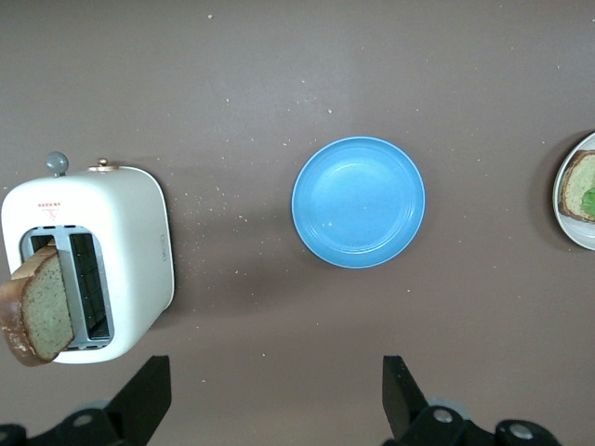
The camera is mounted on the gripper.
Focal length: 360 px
range the surface at (x=406, y=321) to the surface at (x=167, y=347) (inches) ... 15.9
measured depth of the surface at (x=406, y=321) (inches) ... 23.9
sensor-to-surface at (x=376, y=209) distance (inches) ... 21.8
depth reading for the surface at (x=359, y=391) (inches) ... 24.9
depth order the surface at (x=183, y=58) vs the surface at (x=167, y=347) - farther ... surface at (x=167, y=347)
